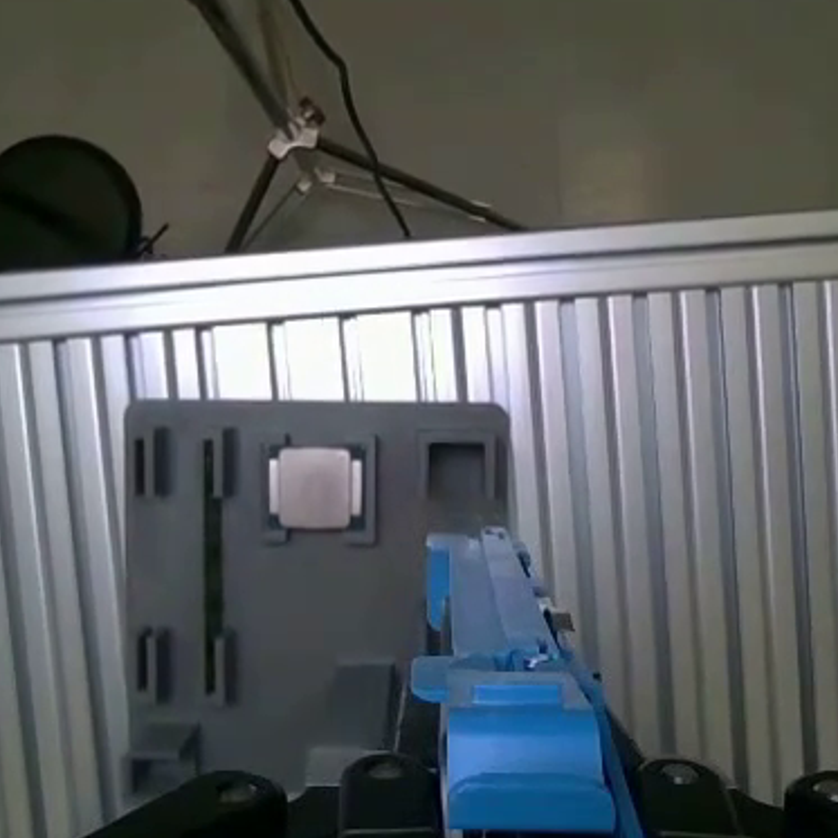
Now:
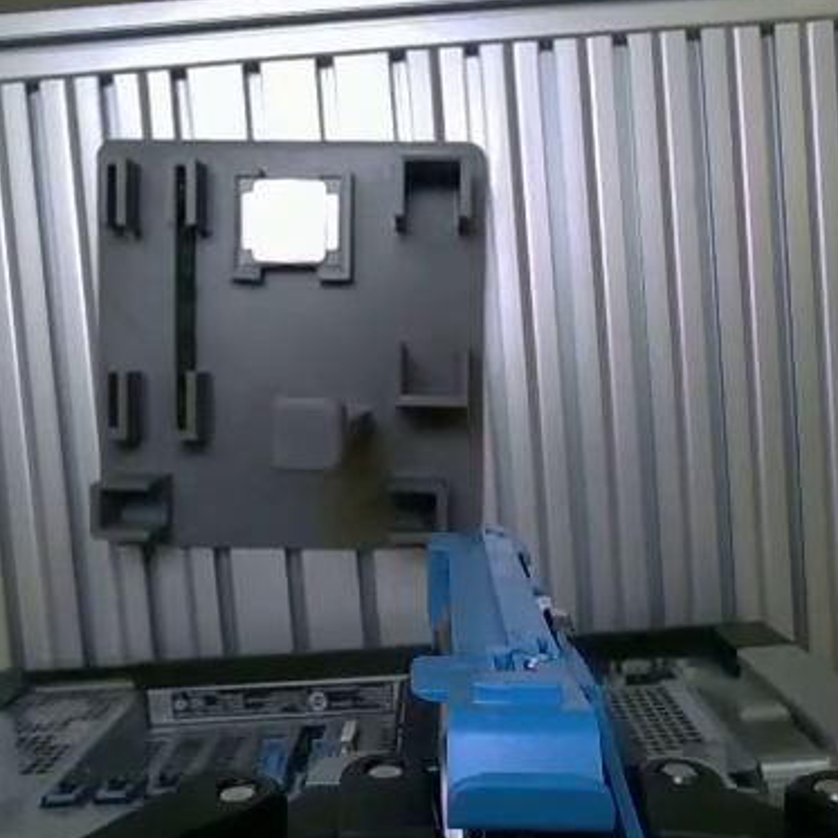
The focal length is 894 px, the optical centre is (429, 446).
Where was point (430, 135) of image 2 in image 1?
[452, 395]
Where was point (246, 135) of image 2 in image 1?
[270, 394]
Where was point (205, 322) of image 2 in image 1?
[231, 580]
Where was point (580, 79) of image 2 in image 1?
[601, 337]
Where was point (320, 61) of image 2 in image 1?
[343, 319]
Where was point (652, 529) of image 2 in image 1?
hidden
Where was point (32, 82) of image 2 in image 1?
[59, 339]
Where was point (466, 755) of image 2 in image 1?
moved
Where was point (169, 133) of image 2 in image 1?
[195, 392]
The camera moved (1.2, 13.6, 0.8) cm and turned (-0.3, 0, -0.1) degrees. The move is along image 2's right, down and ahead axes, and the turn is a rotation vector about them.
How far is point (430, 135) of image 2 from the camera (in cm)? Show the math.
In image 1: (452, 395)
Lens distortion: small
Corrected for the turn = (452, 395) rotated by (0.3, 0, 0.1) degrees = (452, 390)
Parallax in y = 390 - 135 = 255 px
Pixels from centre = 390 - 446 = -56 px
Depth = (focal length × move down - pixels from centre × move ahead) / parallax = (894 × 13.6 - (-56) × 0.8) / 255 = (12158.4 - (-44.8)) / 255 = 12203.2 / 255 = 47.9 cm
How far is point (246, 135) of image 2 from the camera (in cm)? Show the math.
In image 1: (270, 394)
Lens distortion: small
Corrected for the turn = (270, 394) rotated by (0.3, 0, 0.1) degrees = (270, 389)
Parallax in y = 389 - 135 = 254 px
Pixels from centre = 389 - 446 = -57 px
Depth = (focal length × move down - pixels from centre × move ahead) / parallax = (894 × 13.6 - (-57) × 0.8) / 254 = (12158.4 - (-45.6)) / 254 = 12204 / 254 = 48.0 cm
